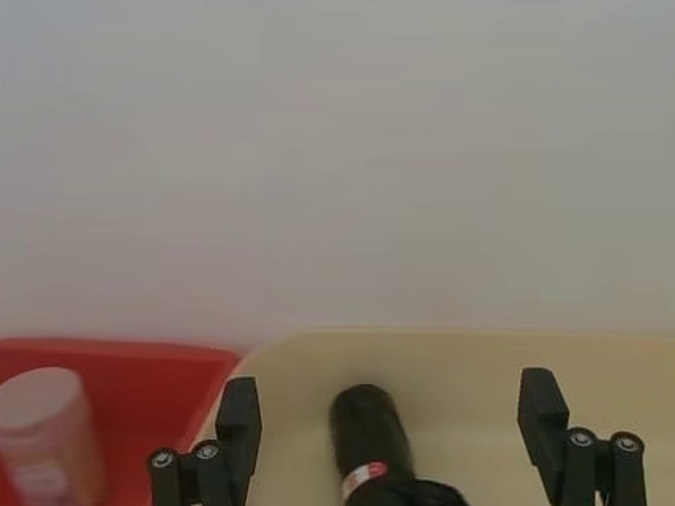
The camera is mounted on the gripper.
The camera is separated from point <43, 489> by 34.7 cm.
In the real scene, point <60, 353> and point <135, 133> are separated by 15.4 cm, point to point.
Looking through the camera, point <253, 430> is about 16.8 cm away.
The camera sees point <612, 280> at a depth of 36.0 cm.
Point <389, 207> lies at a distance from point <552, 279> of about 10.7 cm.
Seen from the camera, point <135, 133> lies at a depth of 36.5 cm.
